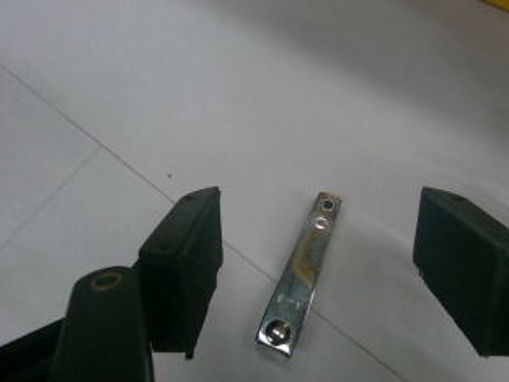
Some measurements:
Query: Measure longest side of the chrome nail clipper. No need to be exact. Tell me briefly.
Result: About 55 mm.
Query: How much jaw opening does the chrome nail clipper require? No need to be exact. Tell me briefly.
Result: Around 11 mm across.
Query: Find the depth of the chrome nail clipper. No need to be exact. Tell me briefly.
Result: It's 115 mm away.
